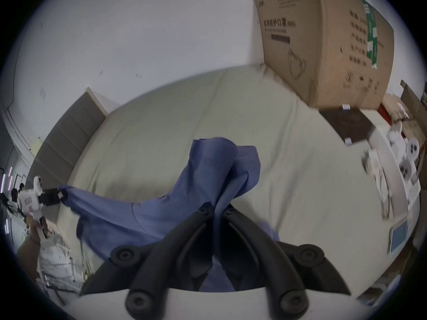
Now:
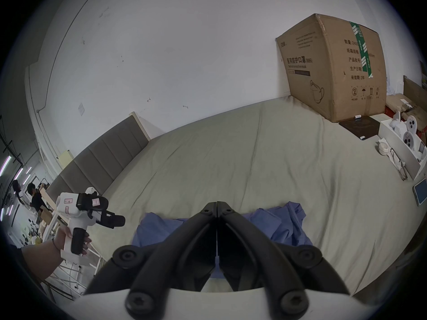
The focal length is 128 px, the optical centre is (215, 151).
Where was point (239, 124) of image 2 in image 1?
[190, 97]
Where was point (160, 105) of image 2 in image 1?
[113, 76]
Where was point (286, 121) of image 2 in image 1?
[246, 98]
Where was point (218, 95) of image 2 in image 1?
[175, 59]
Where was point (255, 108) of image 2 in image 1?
[216, 75]
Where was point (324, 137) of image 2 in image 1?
[293, 130]
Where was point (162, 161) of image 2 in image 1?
[107, 146]
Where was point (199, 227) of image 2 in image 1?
on the gripper
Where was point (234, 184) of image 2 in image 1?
[159, 189]
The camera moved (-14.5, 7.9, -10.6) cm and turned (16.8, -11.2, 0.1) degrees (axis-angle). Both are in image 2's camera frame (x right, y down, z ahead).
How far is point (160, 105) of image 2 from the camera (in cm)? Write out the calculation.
Match in image 1: (113, 76)
Lens distortion: too large to triangulate
Estimated depth ≈ 112.4 cm
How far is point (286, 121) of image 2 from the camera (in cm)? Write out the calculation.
Match in image 1: (246, 98)
Lens distortion: too large to triangulate
Estimated depth ≈ 56.5 cm
